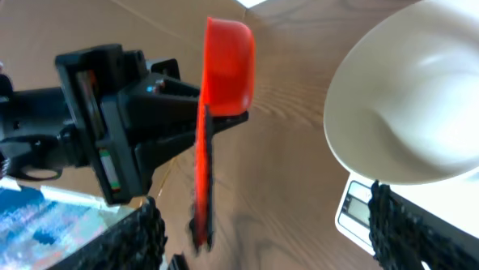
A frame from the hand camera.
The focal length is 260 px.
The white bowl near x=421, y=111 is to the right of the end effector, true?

yes

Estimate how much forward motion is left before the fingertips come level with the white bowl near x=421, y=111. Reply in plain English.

Roughly 0.168 m ahead of the tips.

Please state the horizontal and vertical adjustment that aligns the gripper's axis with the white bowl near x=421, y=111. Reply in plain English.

You'd move 0.162 m right and 0.026 m down.

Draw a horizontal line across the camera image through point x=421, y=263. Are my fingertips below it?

No.

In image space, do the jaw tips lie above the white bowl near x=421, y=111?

No.

